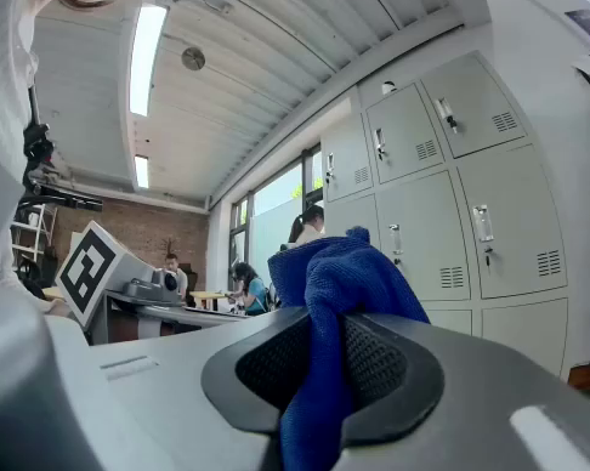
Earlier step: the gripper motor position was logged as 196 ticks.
Q: Give the depth of the point at [244, 165] relative to the camera. (in m)
A: approx. 2.86 m
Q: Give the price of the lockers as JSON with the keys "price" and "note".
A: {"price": null, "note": "The price can't be told from the photo."}
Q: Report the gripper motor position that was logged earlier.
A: 196 ticks
Q: Determine whether the blue cloth at [333, 262] or the point at [267, 117] is closer to the camera.
A: the blue cloth at [333, 262]
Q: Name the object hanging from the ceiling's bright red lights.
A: The ceiling lights are white, not red.
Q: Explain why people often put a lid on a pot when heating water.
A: A lid keeps heat and steam in, so the water boils faster.
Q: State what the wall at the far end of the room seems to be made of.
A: Brick
